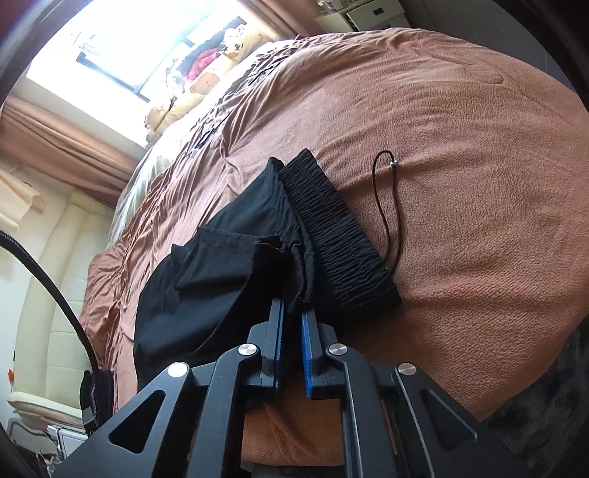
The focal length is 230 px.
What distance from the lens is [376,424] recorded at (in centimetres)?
4.4

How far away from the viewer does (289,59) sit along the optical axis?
37.3 cm

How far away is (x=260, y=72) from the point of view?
0.505m

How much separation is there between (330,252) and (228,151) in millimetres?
372

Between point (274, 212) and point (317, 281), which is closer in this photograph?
point (317, 281)

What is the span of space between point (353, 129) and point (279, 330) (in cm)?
21.2

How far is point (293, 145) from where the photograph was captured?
0.279 meters

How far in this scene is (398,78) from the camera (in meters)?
0.201

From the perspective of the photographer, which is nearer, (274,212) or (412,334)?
(412,334)

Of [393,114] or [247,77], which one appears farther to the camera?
[247,77]

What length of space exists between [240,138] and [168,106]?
1.333 m

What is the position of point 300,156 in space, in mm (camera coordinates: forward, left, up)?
(202, -7, 87)

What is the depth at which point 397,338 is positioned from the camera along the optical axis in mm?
126

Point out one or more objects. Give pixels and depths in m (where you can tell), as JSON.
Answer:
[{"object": "window", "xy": [120, 47]}, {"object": "waistband", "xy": [334, 234], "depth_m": 0.151}]

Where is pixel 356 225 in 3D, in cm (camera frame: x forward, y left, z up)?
(14.6, -4.1, 1.6)

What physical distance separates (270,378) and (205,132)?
70.3 cm

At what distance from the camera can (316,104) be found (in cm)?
28.8

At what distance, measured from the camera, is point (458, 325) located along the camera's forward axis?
10.4cm
